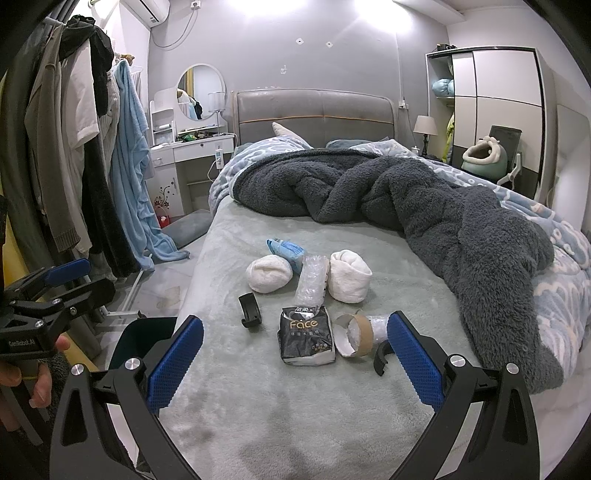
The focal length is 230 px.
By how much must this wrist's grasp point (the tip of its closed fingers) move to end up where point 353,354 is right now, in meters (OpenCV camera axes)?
(0.055, 0.065, 0.067)

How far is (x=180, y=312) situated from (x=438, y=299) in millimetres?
389

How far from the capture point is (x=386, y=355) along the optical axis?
21.3 centimetres

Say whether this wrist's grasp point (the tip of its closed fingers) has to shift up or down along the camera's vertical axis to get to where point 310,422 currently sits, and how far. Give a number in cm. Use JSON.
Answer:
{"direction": "down", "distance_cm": 11.4}

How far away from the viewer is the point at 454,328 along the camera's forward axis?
0.227 metres

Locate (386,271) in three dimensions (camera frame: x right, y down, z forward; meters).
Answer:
(0.152, 0.037, 0.354)

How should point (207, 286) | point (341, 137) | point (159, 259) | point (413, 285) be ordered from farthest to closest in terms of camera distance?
point (341, 137) → point (159, 259) → point (207, 286) → point (413, 285)

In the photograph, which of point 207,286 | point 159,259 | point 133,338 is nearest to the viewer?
point 207,286

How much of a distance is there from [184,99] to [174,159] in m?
0.619

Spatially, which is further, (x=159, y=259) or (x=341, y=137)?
(x=341, y=137)

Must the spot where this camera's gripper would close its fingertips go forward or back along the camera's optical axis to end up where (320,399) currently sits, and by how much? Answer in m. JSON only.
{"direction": "forward", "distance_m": 0.046}

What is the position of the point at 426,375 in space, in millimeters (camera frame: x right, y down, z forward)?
(50, 48, 66)

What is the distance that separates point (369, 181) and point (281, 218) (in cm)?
23.9

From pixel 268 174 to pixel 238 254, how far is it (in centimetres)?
25.6

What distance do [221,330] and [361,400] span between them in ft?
0.595

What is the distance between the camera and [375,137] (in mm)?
1842

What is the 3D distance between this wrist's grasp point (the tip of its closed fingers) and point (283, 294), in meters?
0.189

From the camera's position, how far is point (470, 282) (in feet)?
0.707

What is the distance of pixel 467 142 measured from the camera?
63.72 inches

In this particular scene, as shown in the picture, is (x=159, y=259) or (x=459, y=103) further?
(x=459, y=103)

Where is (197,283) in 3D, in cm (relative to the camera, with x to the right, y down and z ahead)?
(-16.8, 6.1, 36.4)

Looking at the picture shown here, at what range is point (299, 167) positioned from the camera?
0.525 metres

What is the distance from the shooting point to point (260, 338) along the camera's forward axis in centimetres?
24.7

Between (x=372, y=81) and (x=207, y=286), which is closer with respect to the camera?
(x=207, y=286)

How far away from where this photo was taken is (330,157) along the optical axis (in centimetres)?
62.7

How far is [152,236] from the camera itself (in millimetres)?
1249

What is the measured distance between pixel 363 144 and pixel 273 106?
0.797 m
